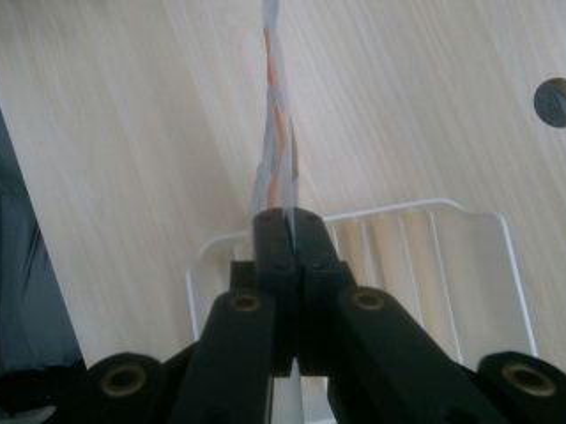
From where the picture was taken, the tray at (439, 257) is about 36.1 cm away.
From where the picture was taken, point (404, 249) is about 36.4 cm away.
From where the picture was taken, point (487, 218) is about 30.0 cm away.
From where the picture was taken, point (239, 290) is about 7.5 cm away.
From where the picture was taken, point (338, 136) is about 37.4 cm away.
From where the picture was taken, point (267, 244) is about 9.1 cm away.
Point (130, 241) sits 35.5 cm from the camera.
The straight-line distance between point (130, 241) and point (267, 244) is 30.1 cm.
